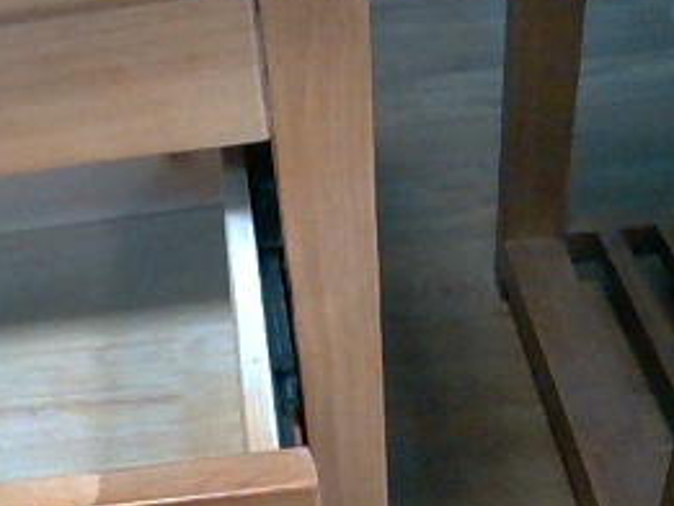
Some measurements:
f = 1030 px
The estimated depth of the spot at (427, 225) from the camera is 1002 mm.
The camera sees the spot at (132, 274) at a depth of 494 mm.
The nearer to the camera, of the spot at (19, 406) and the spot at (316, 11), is the spot at (316, 11).
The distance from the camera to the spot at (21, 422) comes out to 421 mm.
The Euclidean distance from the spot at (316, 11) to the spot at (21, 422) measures 210 mm.
